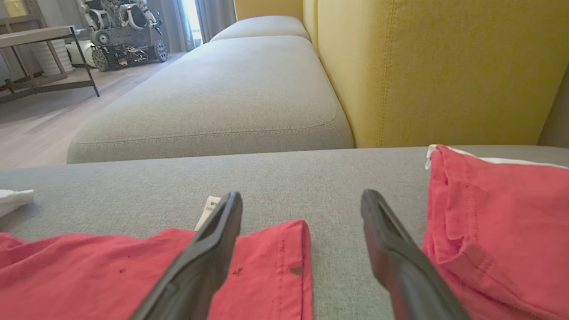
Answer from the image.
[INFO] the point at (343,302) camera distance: 16.9cm.
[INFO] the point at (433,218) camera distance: 18.3cm.
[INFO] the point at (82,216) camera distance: 26.8cm.
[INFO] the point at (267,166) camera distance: 33.7cm.
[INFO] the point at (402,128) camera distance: 48.3cm.
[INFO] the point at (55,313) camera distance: 17.3cm.
